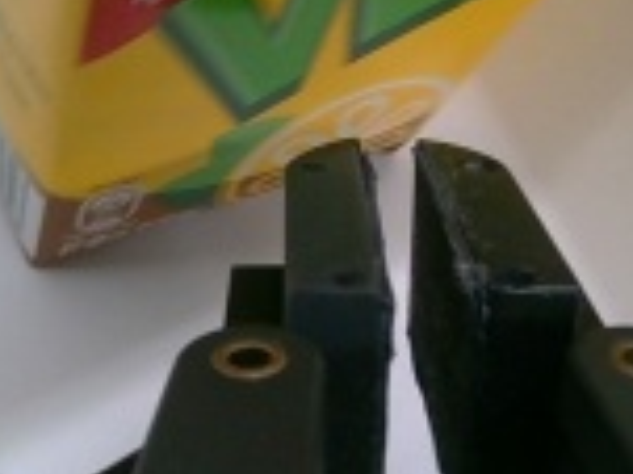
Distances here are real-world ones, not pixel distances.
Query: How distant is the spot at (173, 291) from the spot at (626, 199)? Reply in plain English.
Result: The distance from the spot at (626, 199) to the spot at (173, 291) is 0.072m.
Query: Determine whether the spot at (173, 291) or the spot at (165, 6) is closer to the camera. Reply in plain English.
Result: The nearer to the camera, of the spot at (173, 291) and the spot at (165, 6), is the spot at (165, 6).
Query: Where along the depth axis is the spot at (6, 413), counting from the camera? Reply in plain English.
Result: The distance from the camera to the spot at (6, 413) is 0.121m.
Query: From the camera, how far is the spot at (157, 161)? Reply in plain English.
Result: The z-distance from the camera to the spot at (157, 161) is 0.110m.
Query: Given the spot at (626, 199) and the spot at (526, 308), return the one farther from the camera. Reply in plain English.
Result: Looking at the spot at (626, 199) and the spot at (526, 308), the one further back is the spot at (626, 199).
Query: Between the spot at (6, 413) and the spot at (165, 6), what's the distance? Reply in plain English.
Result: In the real scene, the spot at (6, 413) and the spot at (165, 6) are separated by 0.066m, point to point.
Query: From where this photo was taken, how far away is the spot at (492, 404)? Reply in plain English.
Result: The distance between the lens and the spot at (492, 404) is 0.081m.
